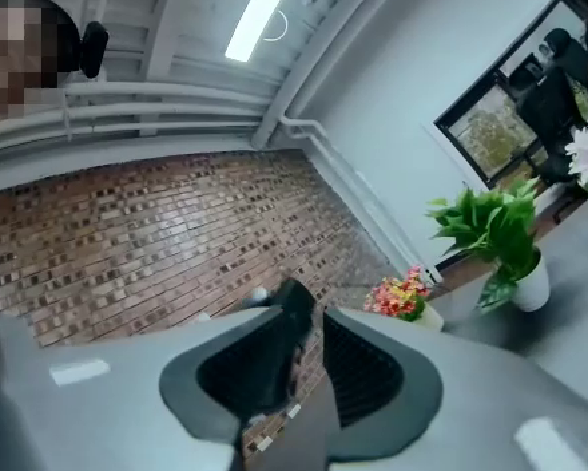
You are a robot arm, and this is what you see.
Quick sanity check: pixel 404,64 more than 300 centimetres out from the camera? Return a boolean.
False
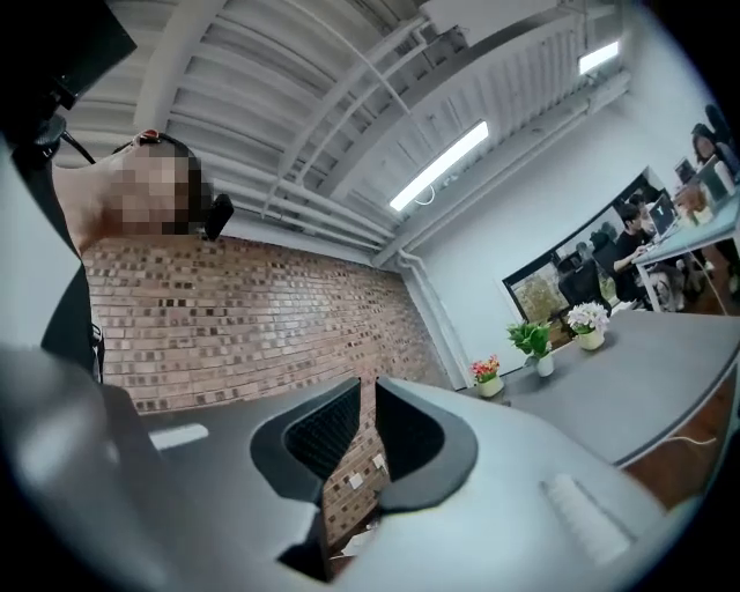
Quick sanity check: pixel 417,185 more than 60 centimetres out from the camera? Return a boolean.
True
